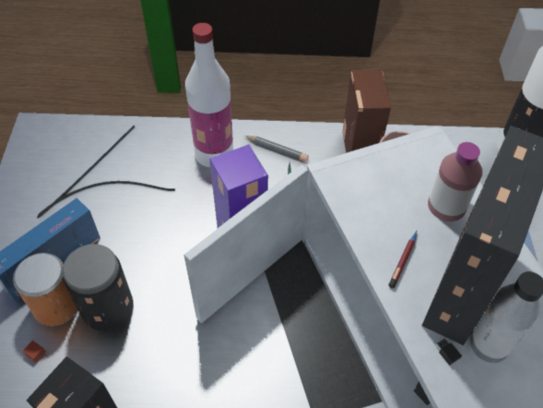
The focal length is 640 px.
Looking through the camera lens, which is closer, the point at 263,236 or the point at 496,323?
the point at 496,323

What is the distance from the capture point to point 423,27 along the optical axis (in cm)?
273.4

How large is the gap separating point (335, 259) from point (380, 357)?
0.19 meters

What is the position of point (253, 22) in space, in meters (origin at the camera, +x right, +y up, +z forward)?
(-0.071, 0.707, 2.490)

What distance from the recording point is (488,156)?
49.37 inches

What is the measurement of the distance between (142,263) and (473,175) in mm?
574

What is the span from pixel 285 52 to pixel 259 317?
1752mm

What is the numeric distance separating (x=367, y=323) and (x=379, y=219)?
0.20m

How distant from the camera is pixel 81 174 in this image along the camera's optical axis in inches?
47.94

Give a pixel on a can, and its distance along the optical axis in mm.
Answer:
(44, 289), 955 mm

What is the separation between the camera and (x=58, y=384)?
0.86m

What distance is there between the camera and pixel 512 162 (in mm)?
696

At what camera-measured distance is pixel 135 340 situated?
3.369 ft

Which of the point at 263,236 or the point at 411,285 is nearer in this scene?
the point at 411,285

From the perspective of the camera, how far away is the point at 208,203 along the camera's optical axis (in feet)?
3.88

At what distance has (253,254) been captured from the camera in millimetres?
1022

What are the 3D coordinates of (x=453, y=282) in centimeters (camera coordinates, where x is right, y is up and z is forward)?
(20.5, -8.9, 71.8)
